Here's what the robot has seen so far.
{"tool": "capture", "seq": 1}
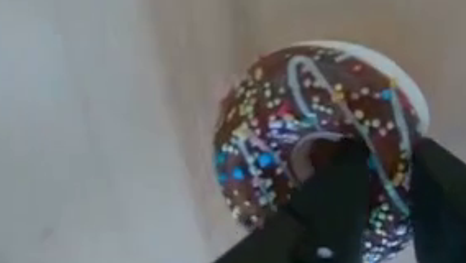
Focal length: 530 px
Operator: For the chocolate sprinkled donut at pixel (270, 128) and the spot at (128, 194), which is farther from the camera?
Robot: the spot at (128, 194)
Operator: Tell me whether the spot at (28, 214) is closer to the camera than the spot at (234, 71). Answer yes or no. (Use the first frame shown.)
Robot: no
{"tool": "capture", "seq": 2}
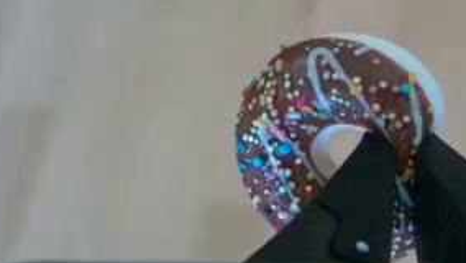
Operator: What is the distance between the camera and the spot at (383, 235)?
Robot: around 2.7 inches
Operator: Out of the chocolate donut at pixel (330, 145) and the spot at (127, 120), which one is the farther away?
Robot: the spot at (127, 120)
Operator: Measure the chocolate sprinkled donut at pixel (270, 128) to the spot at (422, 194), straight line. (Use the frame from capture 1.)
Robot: around 1.3 inches
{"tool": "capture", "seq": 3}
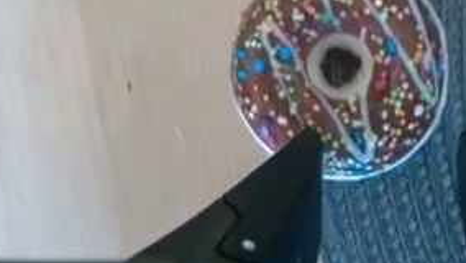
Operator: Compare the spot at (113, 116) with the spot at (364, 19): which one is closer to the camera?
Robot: the spot at (364, 19)
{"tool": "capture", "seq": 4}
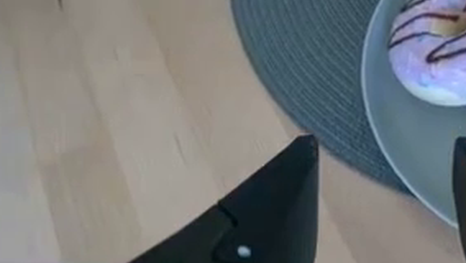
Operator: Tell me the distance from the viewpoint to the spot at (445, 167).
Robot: around 9.9 inches
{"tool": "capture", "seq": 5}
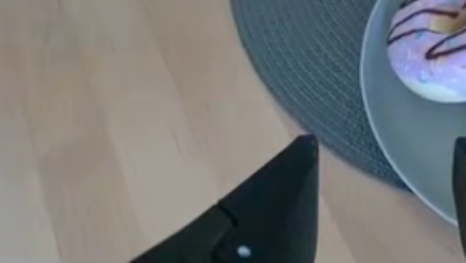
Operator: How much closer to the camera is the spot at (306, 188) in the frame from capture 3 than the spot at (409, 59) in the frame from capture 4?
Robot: 6.4 inches
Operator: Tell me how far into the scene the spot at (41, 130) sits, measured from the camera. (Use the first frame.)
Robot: around 5.9 inches
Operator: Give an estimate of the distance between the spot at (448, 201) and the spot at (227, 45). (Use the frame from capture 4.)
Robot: around 6.7 inches
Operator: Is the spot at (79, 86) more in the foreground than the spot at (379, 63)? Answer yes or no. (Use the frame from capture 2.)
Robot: no
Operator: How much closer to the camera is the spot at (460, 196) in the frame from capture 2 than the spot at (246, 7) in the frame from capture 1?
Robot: 1.8 inches
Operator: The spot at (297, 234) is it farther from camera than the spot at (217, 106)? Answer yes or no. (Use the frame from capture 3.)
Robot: no
